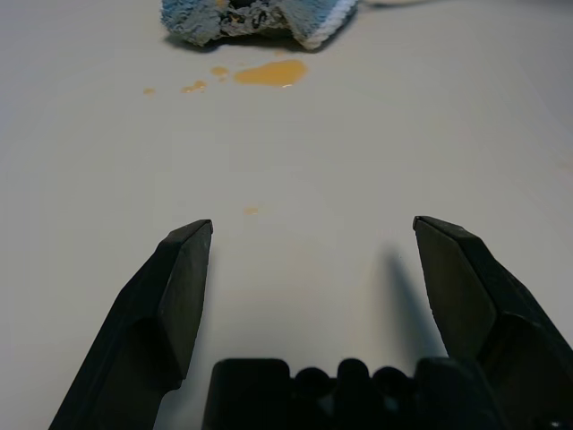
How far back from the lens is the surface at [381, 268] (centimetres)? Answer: 15.6
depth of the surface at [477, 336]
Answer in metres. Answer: 0.085
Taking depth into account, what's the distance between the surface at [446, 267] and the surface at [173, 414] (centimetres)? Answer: 10.5
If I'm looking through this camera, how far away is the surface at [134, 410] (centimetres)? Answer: 7.1
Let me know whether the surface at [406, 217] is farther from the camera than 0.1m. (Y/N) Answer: Y.
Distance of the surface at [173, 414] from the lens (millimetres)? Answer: 125
